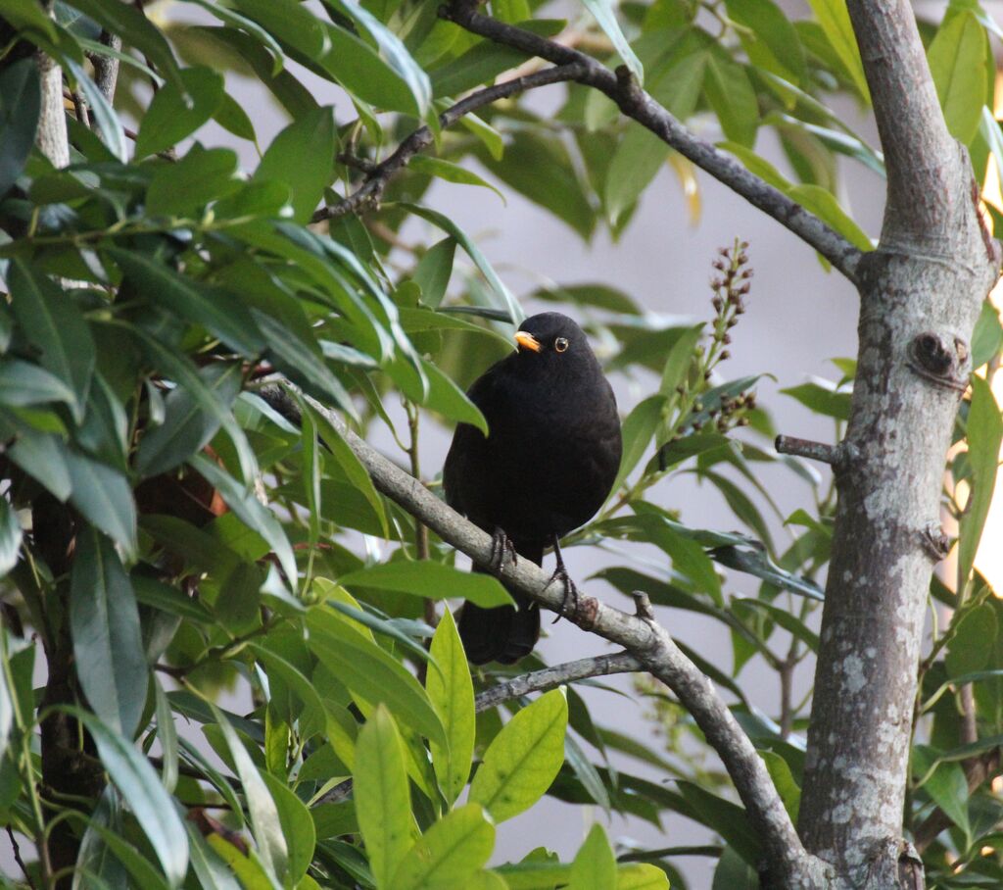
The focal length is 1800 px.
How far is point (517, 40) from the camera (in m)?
0.970
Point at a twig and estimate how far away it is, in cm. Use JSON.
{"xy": [427, 137], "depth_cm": 95.6}
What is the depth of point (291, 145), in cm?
75.6
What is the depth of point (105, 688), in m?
0.696
